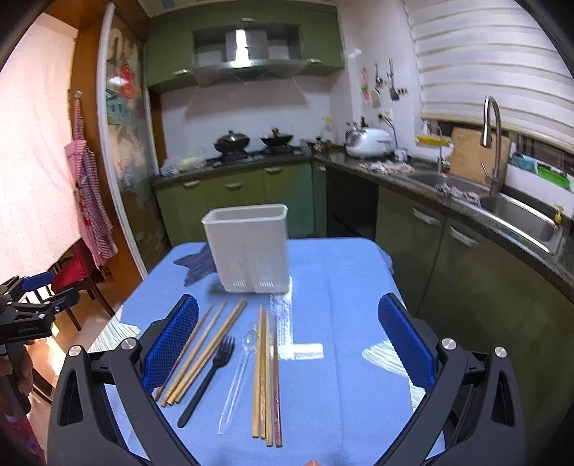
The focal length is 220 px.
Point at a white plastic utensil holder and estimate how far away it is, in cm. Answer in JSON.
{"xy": [249, 247], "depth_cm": 37.2}
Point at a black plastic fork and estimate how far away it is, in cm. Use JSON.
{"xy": [208, 376], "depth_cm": 25.7}
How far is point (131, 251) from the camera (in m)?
1.08
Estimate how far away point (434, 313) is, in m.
0.68
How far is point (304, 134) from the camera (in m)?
2.13
